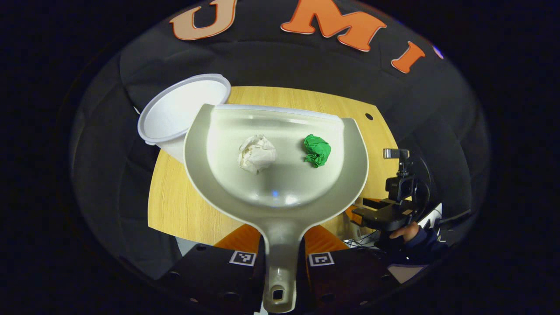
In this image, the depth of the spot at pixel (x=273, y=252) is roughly eight centimetres.
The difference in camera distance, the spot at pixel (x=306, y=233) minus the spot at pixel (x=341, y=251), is three centimetres.
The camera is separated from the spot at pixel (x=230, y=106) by sixteen centimetres.
